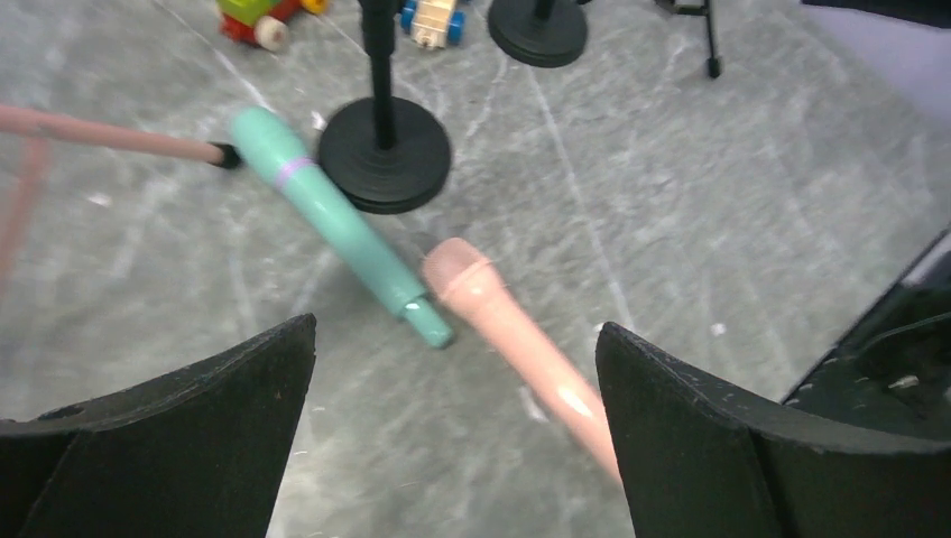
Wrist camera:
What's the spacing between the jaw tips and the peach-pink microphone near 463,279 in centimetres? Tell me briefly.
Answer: 18.9 centimeters, roughly.
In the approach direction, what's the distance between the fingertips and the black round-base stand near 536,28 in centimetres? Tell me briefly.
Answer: Estimated 42.6 centimeters.
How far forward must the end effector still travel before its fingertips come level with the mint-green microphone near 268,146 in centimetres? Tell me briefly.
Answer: Roughly 22.1 centimeters ahead of the tips.
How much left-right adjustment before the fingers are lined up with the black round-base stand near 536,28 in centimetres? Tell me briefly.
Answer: 6.6 centimeters to the right, more or less.
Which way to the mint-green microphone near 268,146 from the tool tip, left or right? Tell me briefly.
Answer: Left.
